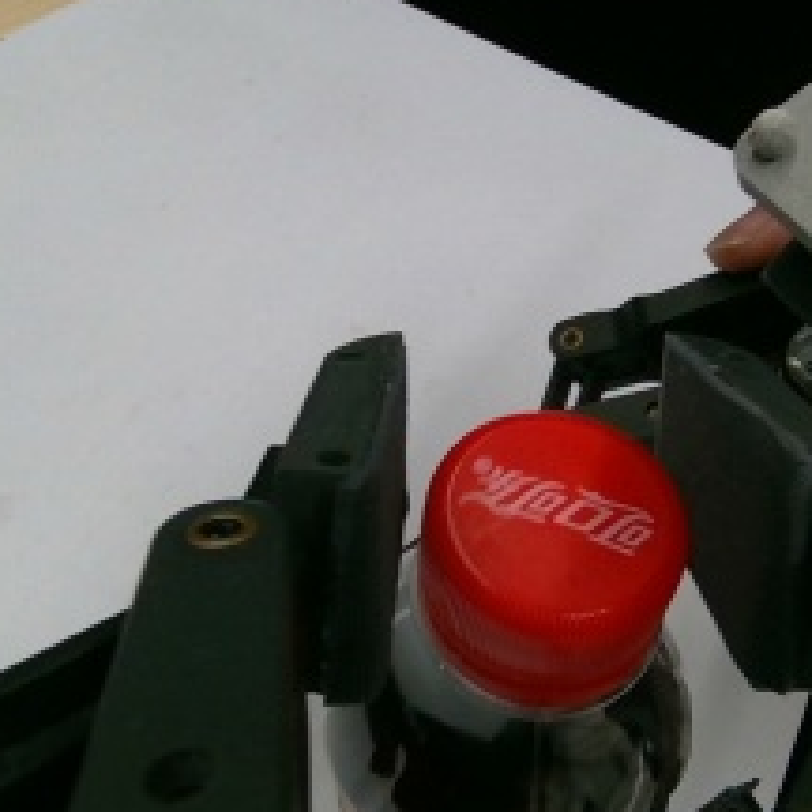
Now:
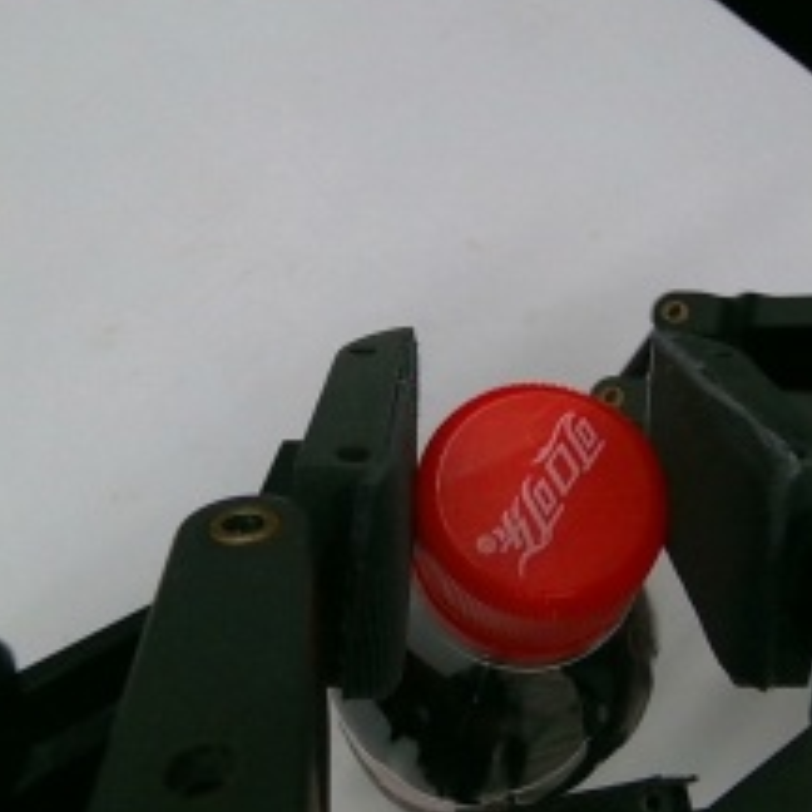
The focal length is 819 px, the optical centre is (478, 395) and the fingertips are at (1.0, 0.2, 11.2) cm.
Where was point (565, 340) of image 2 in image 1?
[467, 397]
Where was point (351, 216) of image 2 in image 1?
[228, 328]
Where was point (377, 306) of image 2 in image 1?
[276, 409]
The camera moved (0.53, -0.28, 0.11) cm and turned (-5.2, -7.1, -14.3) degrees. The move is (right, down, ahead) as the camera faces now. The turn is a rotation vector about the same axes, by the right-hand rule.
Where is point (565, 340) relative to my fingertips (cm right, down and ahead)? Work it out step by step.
Match in image 1: (467, 397)
Lens distortion: small
Corrected for the turn = (467, 397) rotated by (5.2, 7.1, 14.3) degrees = (577, 333)
Disparity in x = 577 − 565 = 12 px
Pixels from centre = 577 − 478 = 99 px
Depth = (focal length × move right − pixels from centre × move ahead) / disparity = (819 × 0.53 − 99 × 0.11) / 12 = (434.07 − 10.89) / 12 = 423.18 / 12 = 35.3 cm
Right of the camera = (x − centre x) × depth / focal length = (565 − 478) × 35.3 / 819 = 3.7 cm
Down from the camera = (y − centre y) × depth / focal length = (340 − 395) × 35.3 / 819 = -2.4 cm
From the fingertips = (right, down, depth) − fingertips = (3.7, -2.4, 35.3) − (1.0, 0.2, 11.2) = (2.7, -2.6, 24.1) cm
Would closing now pinch that exact spot? no
